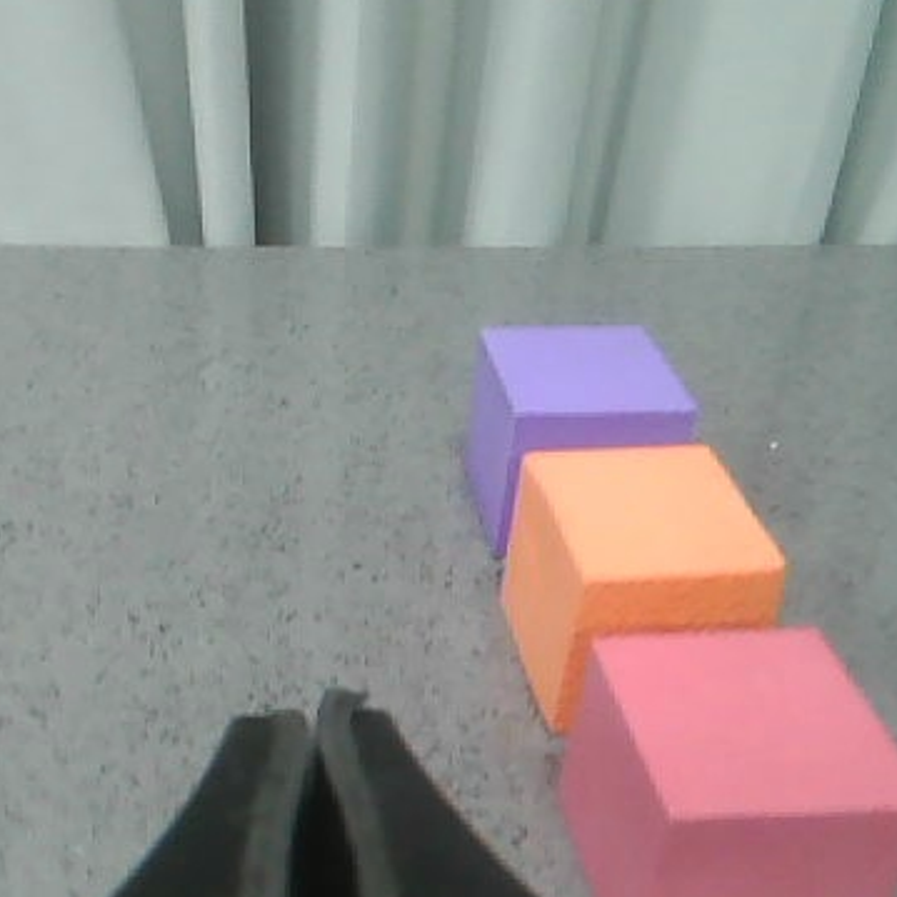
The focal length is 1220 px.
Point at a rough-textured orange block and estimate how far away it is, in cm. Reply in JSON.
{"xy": [630, 538], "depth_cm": 34.0}
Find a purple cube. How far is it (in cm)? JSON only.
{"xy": [558, 388], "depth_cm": 40.9}
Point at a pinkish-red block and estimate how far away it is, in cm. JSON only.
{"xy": [745, 808], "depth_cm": 26.2}
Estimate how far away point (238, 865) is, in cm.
8.7
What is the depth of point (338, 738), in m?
0.112
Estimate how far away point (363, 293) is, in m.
0.601
